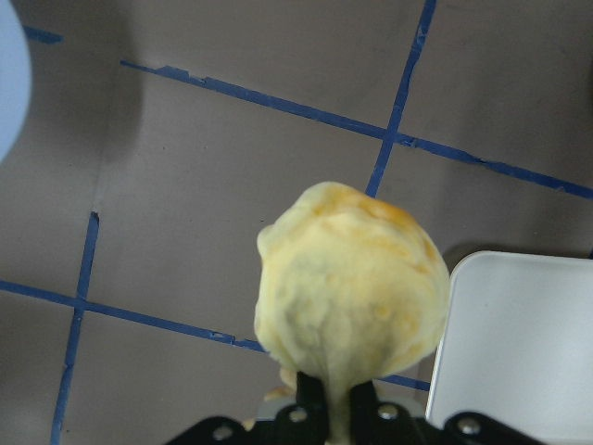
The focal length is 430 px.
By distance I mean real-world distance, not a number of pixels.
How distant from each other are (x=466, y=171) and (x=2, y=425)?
0.543 metres

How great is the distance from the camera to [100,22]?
0.368m

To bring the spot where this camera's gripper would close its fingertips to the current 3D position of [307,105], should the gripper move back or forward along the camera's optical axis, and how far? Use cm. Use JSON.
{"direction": "forward", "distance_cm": 22.7}

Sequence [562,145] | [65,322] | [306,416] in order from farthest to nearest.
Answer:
[65,322], [562,145], [306,416]

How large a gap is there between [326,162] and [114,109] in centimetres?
19.6

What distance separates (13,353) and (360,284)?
448mm

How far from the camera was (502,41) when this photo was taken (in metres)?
0.379

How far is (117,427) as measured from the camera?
0.457m

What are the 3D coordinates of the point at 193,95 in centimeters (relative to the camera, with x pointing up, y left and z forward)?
(11.3, 9.4, 38.3)

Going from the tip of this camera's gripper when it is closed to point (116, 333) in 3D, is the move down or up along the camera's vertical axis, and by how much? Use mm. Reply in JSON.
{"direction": "down", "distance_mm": 54}

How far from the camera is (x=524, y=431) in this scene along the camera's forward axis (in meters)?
0.463

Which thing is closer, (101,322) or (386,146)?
(386,146)

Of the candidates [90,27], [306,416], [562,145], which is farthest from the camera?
[562,145]

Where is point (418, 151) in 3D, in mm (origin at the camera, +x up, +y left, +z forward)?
(66, -111, 399)

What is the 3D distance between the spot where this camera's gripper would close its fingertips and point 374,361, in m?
0.035

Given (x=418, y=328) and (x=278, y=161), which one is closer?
(x=418, y=328)

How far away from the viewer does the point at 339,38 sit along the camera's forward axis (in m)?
0.375

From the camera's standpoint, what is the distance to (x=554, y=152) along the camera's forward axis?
0.403 metres

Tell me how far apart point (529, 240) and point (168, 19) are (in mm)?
392

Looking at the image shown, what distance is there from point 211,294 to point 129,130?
0.172m

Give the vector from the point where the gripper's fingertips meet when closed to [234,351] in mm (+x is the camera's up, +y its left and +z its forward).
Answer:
(-74, 77, 280)

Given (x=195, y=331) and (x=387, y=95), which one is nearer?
(x=387, y=95)

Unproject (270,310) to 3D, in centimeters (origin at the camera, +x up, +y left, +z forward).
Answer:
(-2.9, 0.9, 14.0)

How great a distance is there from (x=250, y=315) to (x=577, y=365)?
345 millimetres

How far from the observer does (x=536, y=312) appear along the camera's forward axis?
1.427ft

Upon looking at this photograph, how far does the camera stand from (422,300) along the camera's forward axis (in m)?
0.131

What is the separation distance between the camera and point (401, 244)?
0.139 meters
